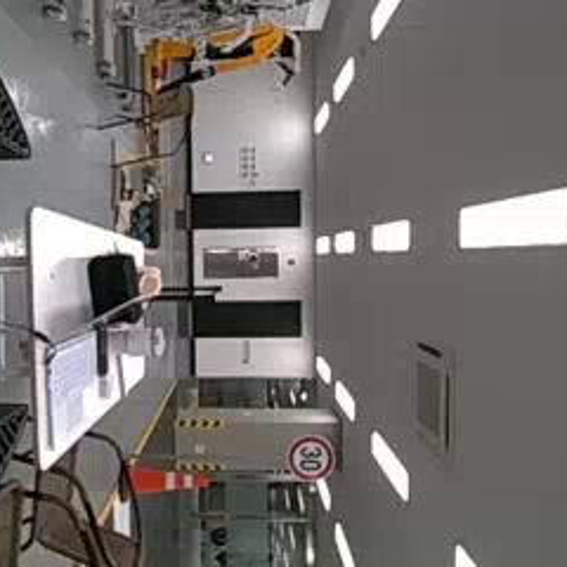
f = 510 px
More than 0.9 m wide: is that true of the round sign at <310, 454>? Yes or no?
no
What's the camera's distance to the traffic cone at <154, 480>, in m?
about 4.61 m
